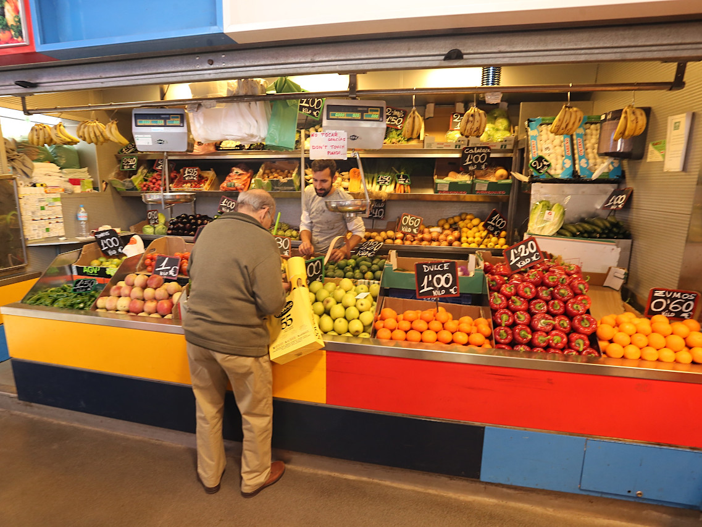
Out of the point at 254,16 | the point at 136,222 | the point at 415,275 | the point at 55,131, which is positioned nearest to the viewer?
the point at 254,16

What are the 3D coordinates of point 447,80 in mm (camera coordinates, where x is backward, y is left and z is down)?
(-5007, -1183, -2257)

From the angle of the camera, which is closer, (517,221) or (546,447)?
(546,447)

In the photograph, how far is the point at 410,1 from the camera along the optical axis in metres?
1.94

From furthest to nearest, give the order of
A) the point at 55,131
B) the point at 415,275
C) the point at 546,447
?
the point at 55,131
the point at 415,275
the point at 546,447

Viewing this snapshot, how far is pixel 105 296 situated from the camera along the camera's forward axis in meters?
3.28

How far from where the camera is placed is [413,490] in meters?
2.64

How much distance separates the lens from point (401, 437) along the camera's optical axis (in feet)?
8.74

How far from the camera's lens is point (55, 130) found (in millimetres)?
3919

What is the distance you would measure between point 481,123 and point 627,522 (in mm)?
2884

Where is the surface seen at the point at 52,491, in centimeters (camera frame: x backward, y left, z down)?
(-256, 197, 150)

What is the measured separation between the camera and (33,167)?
477 centimetres

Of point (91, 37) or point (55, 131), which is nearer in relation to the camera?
point (91, 37)

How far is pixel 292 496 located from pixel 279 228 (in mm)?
3980

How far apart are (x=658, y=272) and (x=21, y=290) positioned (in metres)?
6.37

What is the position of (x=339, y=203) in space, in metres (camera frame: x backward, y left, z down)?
(-3.09, 0.09, -0.46)

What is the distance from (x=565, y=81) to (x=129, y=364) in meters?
5.42

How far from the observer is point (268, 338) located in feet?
8.00

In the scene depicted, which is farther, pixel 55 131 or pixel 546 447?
pixel 55 131

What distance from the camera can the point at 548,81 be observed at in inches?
197

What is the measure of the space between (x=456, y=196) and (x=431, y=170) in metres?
0.68

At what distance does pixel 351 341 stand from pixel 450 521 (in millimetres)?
1192

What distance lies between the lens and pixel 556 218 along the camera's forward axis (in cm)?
394
